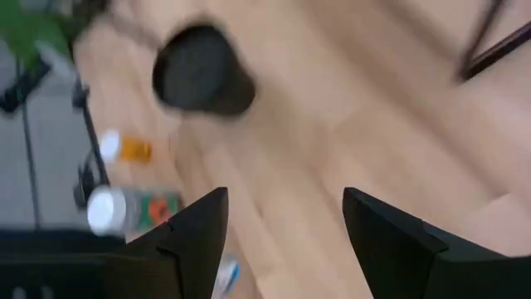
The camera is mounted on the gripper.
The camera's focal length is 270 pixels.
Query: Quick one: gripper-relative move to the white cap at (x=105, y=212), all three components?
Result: 20.0 centimetres to the left, 12.5 centimetres down, 17.7 centimetres forward
